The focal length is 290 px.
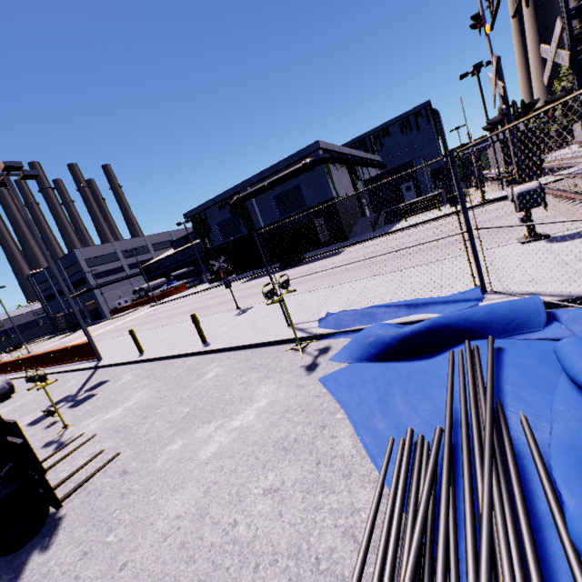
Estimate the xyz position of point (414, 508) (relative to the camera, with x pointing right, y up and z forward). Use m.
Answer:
(1.10, -1.95, 2.60)

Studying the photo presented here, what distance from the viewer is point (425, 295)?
297 inches

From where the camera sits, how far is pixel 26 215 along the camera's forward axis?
13.9m

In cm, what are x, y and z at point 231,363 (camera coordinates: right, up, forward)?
(-168, -204, 820)

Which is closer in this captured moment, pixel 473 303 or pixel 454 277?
pixel 473 303

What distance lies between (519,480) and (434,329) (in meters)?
2.64

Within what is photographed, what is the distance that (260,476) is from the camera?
376cm

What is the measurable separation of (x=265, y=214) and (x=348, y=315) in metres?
31.0

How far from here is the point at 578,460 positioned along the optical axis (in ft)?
7.93

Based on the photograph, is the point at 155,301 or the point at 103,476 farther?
the point at 155,301

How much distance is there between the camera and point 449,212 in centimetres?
2328

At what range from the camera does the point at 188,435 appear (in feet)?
17.6

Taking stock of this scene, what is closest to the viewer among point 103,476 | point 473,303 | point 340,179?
point 103,476

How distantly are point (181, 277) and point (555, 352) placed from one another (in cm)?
6291

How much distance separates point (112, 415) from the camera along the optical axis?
764 cm

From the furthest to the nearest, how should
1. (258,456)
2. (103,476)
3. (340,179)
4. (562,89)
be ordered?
(340,179)
(562,89)
(103,476)
(258,456)

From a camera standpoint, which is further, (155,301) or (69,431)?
(155,301)

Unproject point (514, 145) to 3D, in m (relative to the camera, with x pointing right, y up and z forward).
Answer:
(6.34, 4.12, 8.26)

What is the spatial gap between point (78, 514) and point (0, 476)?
121 cm

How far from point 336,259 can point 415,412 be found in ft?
62.3

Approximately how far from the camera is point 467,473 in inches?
105

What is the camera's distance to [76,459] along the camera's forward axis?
597 cm

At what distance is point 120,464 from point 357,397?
4.41 metres
